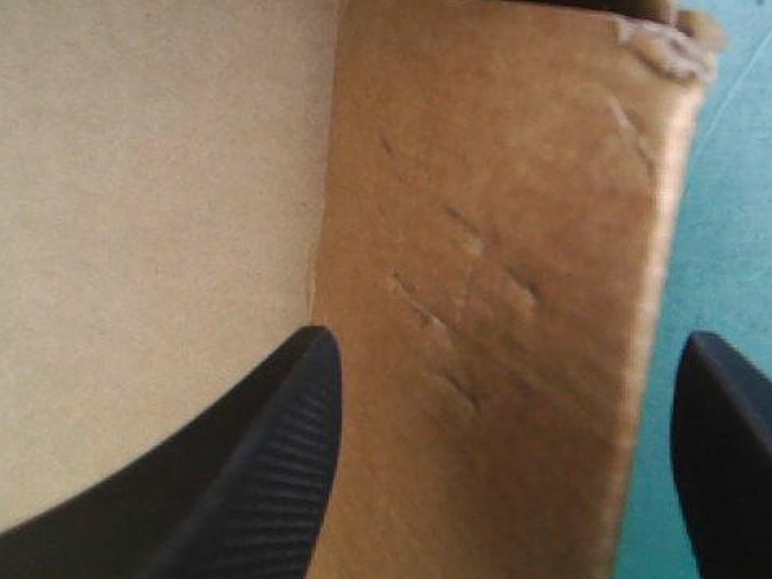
In this image, the brown cardboard box located at <207, 41> sits on the gripper's left.
Along the gripper's pointing direction, the brown cardboard box located at <207, 41> lies ahead of the fingertips by 85 mm.
In the gripper's camera frame, the direction toward the brown cardboard box located at <207, 41> is up.
